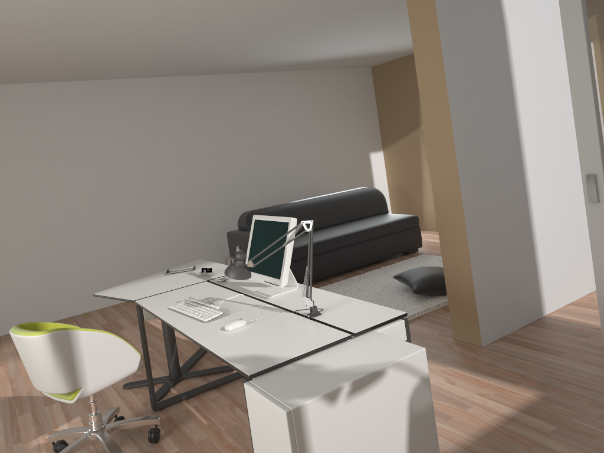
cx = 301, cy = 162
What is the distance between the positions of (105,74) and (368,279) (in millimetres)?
3669

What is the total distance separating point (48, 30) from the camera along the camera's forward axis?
12.6 ft

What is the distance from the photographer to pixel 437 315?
4.18 m

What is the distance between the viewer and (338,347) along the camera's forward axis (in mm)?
2093

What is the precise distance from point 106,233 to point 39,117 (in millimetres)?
1496

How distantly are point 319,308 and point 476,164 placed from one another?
1652mm

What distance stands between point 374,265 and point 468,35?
3.33 meters

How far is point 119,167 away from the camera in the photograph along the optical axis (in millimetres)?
6161

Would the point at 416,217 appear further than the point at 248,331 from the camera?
Yes

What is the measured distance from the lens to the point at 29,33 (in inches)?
153

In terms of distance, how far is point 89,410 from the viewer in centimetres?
337

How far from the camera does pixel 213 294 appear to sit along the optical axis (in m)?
3.14

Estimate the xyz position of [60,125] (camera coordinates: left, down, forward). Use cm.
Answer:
(272, -42, 584)

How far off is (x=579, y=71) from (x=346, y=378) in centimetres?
208

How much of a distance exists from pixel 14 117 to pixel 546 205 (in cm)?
530

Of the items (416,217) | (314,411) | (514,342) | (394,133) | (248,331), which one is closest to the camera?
(314,411)

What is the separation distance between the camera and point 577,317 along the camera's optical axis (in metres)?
3.74

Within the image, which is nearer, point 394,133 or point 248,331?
point 248,331

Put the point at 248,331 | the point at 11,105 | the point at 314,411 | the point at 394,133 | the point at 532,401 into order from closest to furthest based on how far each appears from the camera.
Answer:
the point at 314,411 < the point at 248,331 < the point at 532,401 < the point at 11,105 < the point at 394,133

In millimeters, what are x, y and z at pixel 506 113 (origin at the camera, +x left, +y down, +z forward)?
(-1478, -353, 3755)

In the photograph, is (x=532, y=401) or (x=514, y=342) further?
(x=514, y=342)

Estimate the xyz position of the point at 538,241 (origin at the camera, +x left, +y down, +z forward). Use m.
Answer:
(-1.76, 0.59, 3.87)

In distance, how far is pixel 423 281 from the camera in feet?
14.9
